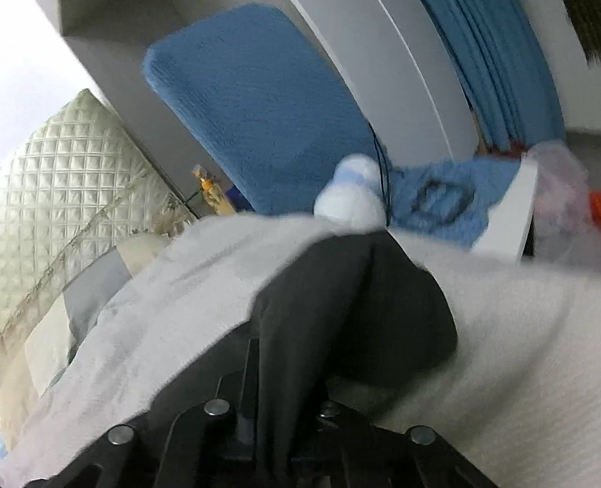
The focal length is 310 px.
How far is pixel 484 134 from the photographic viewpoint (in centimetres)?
116.5

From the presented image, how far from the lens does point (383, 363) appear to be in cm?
12.5

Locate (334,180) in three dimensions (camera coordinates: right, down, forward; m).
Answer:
(0.065, -0.118, 0.567)

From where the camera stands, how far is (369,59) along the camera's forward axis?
0.702 metres

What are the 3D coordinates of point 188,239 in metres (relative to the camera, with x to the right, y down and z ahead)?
(-0.189, -0.009, 0.498)

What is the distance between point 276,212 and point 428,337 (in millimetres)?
433

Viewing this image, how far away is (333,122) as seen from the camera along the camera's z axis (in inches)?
24.05

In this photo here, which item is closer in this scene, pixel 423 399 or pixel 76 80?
pixel 423 399

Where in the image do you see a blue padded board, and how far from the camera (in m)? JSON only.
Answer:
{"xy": [257, 104], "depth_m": 0.520}

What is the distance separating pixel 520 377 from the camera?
123mm

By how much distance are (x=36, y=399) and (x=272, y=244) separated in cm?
55.9

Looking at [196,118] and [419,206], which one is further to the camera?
[419,206]

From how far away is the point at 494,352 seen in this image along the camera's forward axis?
5.68 inches

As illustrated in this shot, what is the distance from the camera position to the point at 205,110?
470 mm

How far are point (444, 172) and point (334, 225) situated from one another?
349 millimetres

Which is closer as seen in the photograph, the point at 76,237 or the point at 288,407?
the point at 288,407

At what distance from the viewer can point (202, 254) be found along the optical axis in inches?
17.11

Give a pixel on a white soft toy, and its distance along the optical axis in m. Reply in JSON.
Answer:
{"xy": [351, 194], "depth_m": 0.515}

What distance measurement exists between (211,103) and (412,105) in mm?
626
